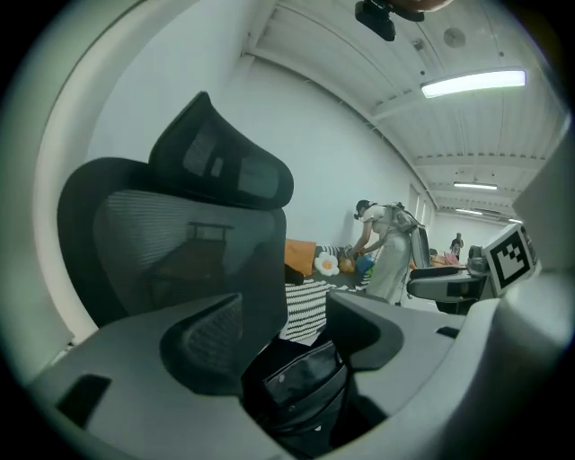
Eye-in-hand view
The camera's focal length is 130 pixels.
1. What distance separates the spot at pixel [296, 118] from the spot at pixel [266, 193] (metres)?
1.53 metres
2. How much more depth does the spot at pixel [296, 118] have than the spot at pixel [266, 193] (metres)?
0.96 metres
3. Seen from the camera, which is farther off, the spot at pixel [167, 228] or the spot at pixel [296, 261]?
the spot at pixel [296, 261]
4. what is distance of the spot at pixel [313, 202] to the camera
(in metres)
1.59 metres
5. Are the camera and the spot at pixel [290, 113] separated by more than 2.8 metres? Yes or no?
no
